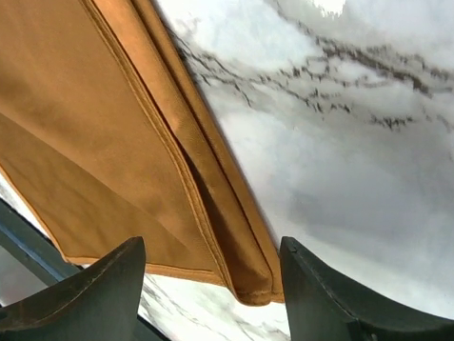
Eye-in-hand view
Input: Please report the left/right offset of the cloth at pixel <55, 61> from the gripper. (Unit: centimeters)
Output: 7.4 centimeters to the left
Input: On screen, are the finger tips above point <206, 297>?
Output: yes
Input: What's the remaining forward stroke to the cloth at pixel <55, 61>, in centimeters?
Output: 8.2 centimeters
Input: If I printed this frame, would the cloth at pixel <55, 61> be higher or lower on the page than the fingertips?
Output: higher
